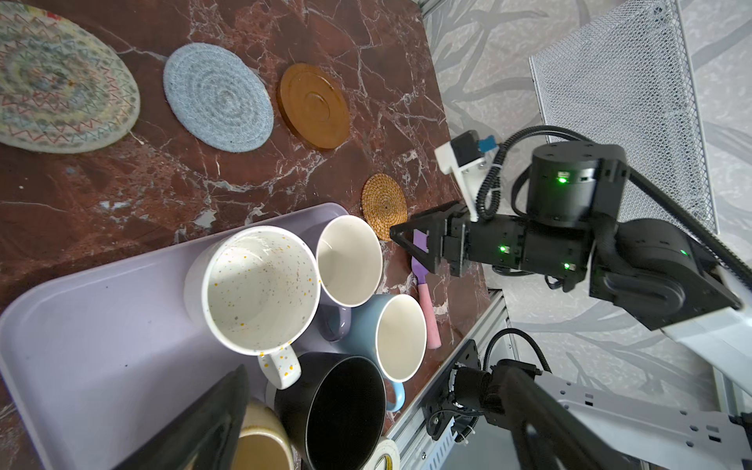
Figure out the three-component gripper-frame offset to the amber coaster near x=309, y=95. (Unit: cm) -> It needs 8 centimetres to the left, 8 centimetres up and 34 centimetres forward.
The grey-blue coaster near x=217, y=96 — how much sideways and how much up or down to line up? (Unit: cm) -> 16 centimetres to the left and 8 centimetres up, then it's aligned.
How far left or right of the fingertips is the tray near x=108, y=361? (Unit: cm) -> My estimate is 20 centimetres to the left.
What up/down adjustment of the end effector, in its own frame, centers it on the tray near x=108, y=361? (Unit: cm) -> The up/down move of the end effector in its own frame that lines it up with the tray near x=108, y=361 is 8 centimetres down.
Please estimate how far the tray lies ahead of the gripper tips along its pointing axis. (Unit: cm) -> The tray is 8 centimetres ahead.
